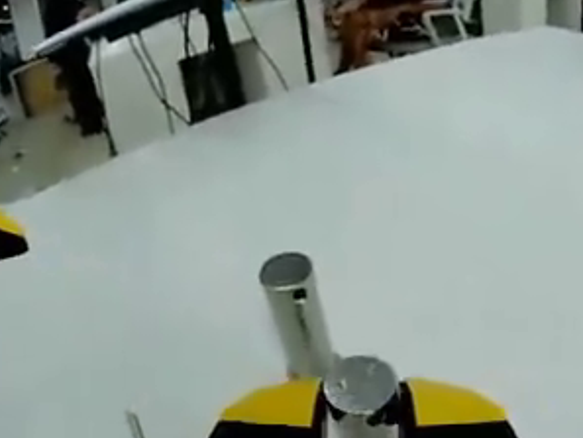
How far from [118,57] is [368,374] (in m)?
1.975

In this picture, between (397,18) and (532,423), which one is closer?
(532,423)

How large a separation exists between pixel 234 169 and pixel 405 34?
2.124 m

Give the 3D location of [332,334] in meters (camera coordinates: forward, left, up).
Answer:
(0.196, -0.019, -0.056)

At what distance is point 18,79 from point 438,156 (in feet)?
16.385

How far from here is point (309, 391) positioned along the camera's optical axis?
99mm

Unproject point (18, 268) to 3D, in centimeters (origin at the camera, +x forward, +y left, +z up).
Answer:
(30.1, 23.7, -4.5)

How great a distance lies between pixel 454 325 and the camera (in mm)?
183

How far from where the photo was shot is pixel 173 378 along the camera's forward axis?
0.189 meters

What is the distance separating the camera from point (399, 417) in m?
0.099

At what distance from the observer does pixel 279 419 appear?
89 mm

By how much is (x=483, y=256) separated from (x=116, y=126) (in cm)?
196.0

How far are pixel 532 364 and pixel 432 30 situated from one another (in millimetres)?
2350

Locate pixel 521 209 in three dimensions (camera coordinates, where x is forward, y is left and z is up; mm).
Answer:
(243, -149, 5)

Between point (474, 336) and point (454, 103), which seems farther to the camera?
point (454, 103)

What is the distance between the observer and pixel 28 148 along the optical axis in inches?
133.07

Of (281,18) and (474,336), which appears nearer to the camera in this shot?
(474,336)

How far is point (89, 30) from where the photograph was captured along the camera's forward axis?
0.425 m

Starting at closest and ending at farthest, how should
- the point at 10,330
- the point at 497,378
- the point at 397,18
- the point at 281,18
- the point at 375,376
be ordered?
1. the point at 375,376
2. the point at 497,378
3. the point at 10,330
4. the point at 281,18
5. the point at 397,18

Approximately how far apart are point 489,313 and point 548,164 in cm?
16.9

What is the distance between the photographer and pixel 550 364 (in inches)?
5.88

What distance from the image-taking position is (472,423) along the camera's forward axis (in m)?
0.083

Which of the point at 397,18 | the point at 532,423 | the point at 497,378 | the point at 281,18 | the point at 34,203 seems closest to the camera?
the point at 532,423
